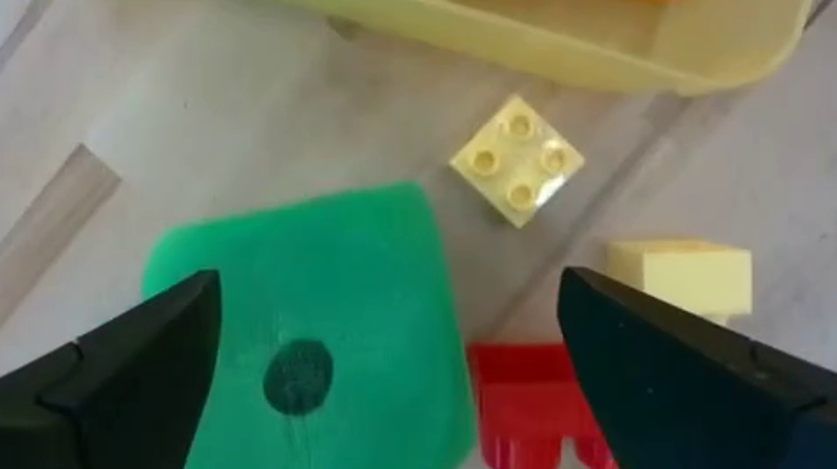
Input: If the gripper pulled the pale yellow block at (681, 278) sideways toward itself, which way would the pale yellow block at (681, 278) slide, left or right, from the camera's view?
Output: left
Input: To make space for a caption beside the pale yellow block at (681, 278), away from the green dotted die at (301, 345), should the image be padded on the right or left edge?
Output: right
Input: If a spotlight sweeping sideways lit the green dotted die at (301, 345) first and then the red block at (531, 408), which way was it moving, right or left?
Output: right
